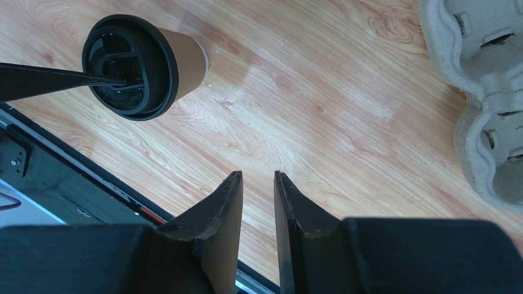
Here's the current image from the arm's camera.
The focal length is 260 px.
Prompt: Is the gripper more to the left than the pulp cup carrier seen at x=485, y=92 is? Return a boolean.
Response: true

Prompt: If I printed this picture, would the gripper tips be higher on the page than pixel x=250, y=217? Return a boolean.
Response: True.

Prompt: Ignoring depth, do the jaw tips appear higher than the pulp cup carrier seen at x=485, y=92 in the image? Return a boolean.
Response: False.

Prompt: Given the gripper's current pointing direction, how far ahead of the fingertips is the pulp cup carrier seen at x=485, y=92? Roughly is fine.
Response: Around 8 centimetres to go.

